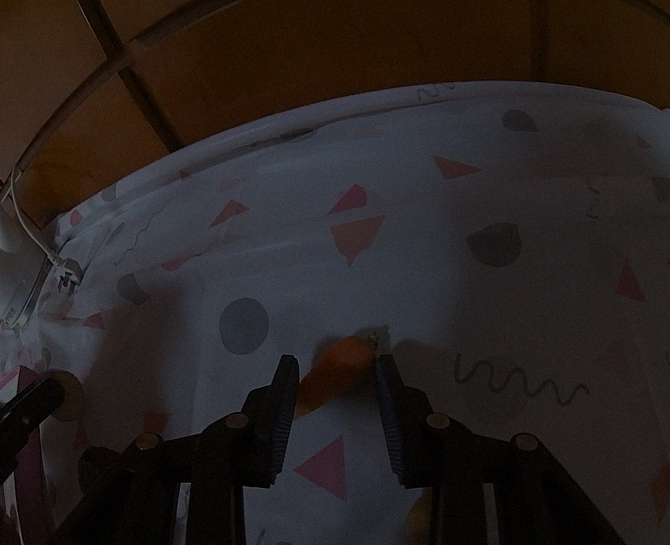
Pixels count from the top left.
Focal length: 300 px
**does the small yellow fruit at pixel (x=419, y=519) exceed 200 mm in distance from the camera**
No.

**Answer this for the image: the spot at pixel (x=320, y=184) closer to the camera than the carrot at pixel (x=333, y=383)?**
No.

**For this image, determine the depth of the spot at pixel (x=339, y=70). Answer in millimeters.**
222 mm.

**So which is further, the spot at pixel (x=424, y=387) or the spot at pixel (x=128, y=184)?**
The spot at pixel (x=128, y=184).

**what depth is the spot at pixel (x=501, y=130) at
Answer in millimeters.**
183 mm.

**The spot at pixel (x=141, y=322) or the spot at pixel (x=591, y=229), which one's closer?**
The spot at pixel (x=591, y=229).

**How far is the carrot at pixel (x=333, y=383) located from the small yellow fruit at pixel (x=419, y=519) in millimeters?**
64 mm.

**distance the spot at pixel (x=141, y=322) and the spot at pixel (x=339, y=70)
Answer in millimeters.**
255 mm.

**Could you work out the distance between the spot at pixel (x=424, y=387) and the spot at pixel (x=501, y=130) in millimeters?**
189 mm.

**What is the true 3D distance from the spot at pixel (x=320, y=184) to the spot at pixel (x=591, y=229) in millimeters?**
175 mm.

